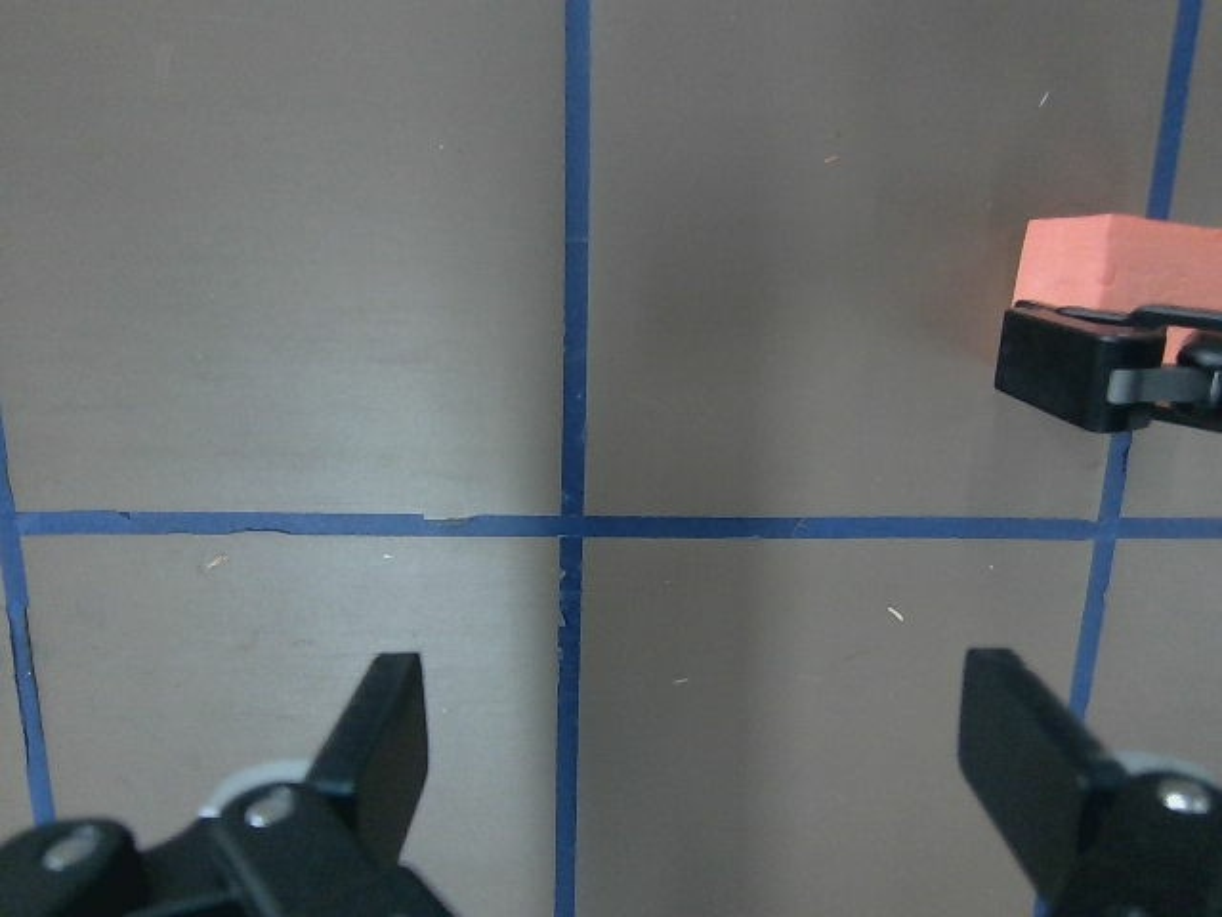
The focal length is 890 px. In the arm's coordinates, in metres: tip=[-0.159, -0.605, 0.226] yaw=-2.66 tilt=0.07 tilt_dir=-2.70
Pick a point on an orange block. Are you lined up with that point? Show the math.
Orange block: pixel (1114, 262)
Going straight down, the gripper lands at: (630, 438)
Error right in the image ≈ 0.168 m
Error up in the image ≈ 0.070 m
Image right, in the arm's axes = (cos(yaw), sin(yaw)) = (cos(-2.66), sin(-2.66)) = (-0.886, -0.463)
Image up, in the arm's axes = (-sin(yaw), cos(yaw)) = (0.463, -0.886)
Move = error right × image right + error up × image up = 0.168 × (-0.886, -0.463) + 0.070 × (0.463, -0.886) = (-0.116, -0.140) m
New position = tip + move = (-0.159, -0.605) + (-0.116, -0.140) = (-0.275, -0.745) m
Distance to move = √((-0.116)² + (-0.140)²) = 0.182 m
Lined up (within 0.02 m)? 0.182 ≥ 0.02, so no
